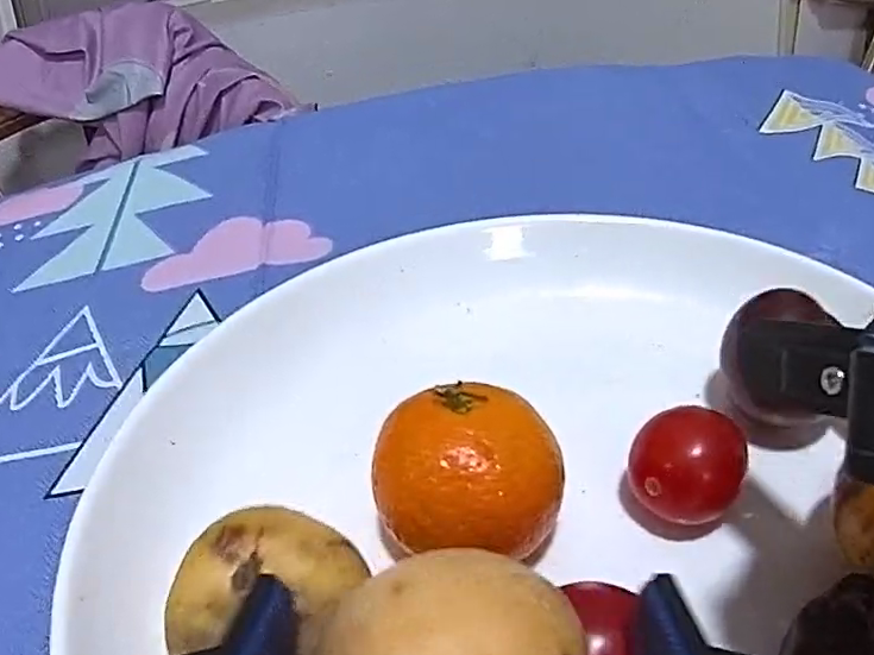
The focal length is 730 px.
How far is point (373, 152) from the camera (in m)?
0.375
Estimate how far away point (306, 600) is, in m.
0.134
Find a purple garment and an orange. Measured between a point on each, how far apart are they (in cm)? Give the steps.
Purple garment: pixel (146, 74), depth ≈ 79.3 cm
Orange: pixel (470, 471), depth ≈ 15.9 cm
Difference across the image ≈ 59.4 cm
Depth difference = 79.3 - 15.9 = 63.4 cm
Total distance = √(difference across the image² + depth difference²) = √(59.4² + 63.4²) = 86.9 cm
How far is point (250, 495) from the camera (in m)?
0.194
